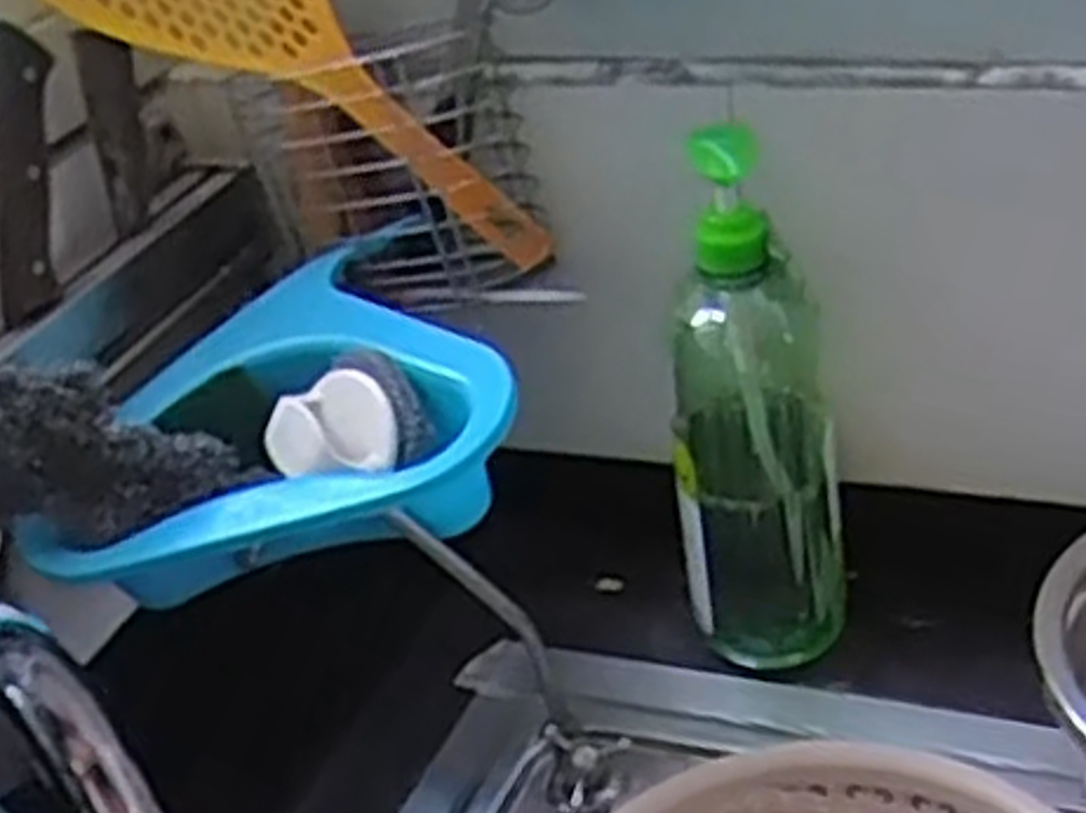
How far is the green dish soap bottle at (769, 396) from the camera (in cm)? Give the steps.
Edges: (721, 121), (776, 672)
Physical span: about 29.1 cm
Span in the image = sqrt((776 - 721)^2 + (672 - 121)^2) = 554 px
Focal length: about 1400 px
Depth = focal length * physical span / span in the image = 1400 * 29.1 / 554 = 73.5 cm
